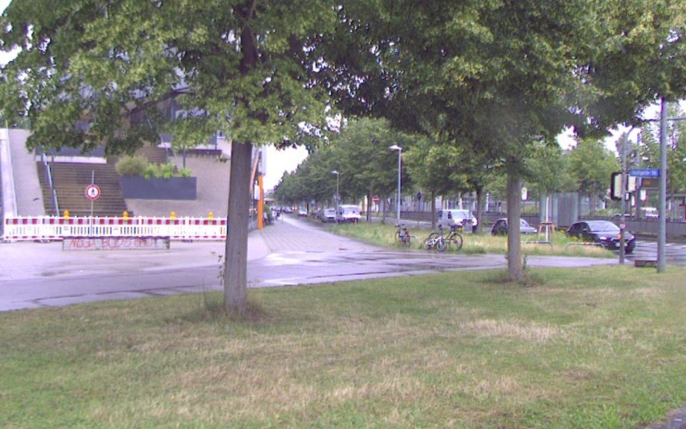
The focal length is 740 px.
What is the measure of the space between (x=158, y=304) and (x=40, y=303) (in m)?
1.99

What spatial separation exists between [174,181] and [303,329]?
30228 millimetres

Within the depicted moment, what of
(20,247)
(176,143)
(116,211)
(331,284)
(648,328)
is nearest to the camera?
(176,143)

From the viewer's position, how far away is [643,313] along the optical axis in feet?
37.3

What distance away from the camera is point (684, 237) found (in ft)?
145

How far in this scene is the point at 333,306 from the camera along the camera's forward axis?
12378 mm

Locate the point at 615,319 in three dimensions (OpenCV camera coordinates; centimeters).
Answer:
(375, 141, 1088)

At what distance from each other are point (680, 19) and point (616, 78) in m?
1.65

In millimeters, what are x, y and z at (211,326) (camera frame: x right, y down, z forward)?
(-1812, 1466, 9957)

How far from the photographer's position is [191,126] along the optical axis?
7.83 meters

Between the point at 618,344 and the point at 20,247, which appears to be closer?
the point at 618,344

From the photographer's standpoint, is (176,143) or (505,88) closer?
(176,143)

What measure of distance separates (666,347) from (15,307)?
877 centimetres

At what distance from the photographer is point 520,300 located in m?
14.0

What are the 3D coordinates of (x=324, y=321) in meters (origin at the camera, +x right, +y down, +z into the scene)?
(-0.29, 1.46, 10.64)

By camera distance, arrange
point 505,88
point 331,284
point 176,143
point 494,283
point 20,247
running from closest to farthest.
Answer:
point 176,143, point 505,88, point 331,284, point 494,283, point 20,247

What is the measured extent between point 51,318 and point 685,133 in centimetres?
4277

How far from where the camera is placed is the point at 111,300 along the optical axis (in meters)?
12.0

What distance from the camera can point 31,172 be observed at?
3879cm

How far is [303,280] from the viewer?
16.9 metres

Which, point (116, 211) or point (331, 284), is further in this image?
point (116, 211)

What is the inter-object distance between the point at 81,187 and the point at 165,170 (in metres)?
4.46

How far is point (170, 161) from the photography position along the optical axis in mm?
38739
